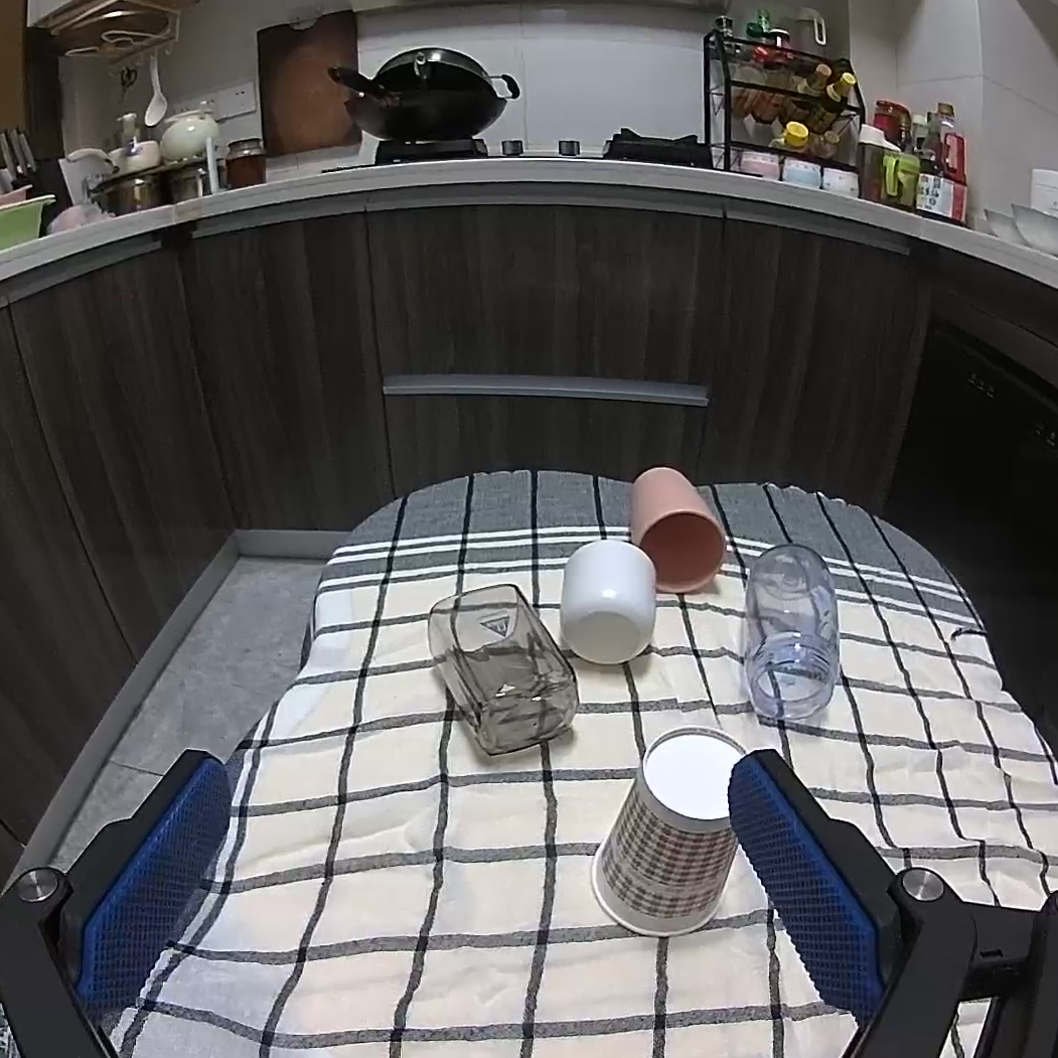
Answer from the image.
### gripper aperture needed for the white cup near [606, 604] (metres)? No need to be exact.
0.06 m

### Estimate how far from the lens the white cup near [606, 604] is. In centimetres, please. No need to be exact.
39 cm

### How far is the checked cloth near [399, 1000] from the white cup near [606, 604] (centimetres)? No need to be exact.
26 cm

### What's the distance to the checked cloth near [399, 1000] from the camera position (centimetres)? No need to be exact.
24 cm

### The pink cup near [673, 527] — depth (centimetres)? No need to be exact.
47 cm

